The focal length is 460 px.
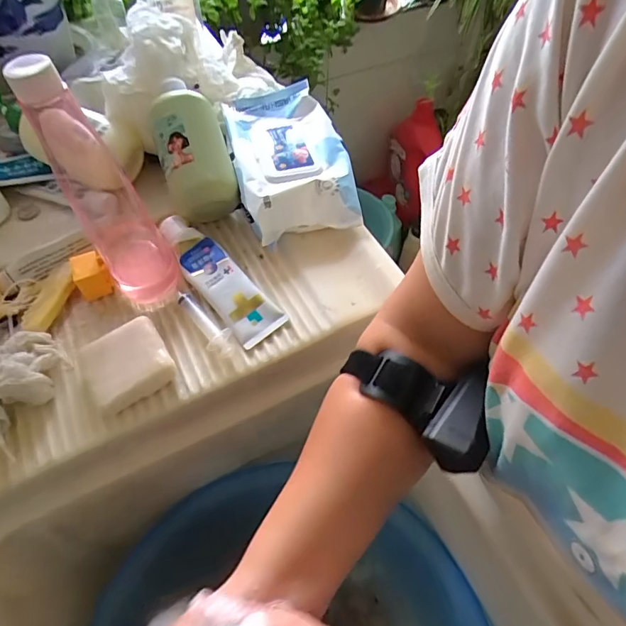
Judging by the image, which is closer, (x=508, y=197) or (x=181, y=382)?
(x=508, y=197)

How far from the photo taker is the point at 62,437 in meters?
0.37

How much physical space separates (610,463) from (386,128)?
5.101 feet

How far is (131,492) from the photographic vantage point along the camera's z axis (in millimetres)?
425

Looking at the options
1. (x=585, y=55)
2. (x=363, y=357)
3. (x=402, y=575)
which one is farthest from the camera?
(x=402, y=575)

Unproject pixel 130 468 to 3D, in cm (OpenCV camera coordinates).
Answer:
(-16.0, 13.6, 40.1)

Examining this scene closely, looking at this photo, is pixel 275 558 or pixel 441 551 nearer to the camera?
pixel 275 558

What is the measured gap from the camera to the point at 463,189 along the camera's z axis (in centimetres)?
25.5

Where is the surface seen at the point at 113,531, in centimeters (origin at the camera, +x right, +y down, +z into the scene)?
(-19.6, 21.5, 45.0)

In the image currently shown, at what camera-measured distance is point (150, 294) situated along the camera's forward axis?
1.435ft

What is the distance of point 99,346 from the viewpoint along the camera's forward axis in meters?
0.39

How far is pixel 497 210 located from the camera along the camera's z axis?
0.787 feet

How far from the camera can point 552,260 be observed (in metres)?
0.21

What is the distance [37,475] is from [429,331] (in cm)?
32.4

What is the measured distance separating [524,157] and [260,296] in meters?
0.27

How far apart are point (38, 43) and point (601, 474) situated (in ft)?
2.53

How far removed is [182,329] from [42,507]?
0.18 meters

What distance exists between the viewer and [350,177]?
0.47 metres

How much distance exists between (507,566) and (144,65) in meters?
0.60

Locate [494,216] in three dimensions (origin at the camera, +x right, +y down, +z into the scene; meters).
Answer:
(0.096, -0.051, 0.242)

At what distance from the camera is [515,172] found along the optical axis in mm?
221

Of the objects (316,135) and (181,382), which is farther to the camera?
(316,135)

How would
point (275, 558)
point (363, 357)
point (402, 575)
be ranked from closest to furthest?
point (275, 558)
point (363, 357)
point (402, 575)
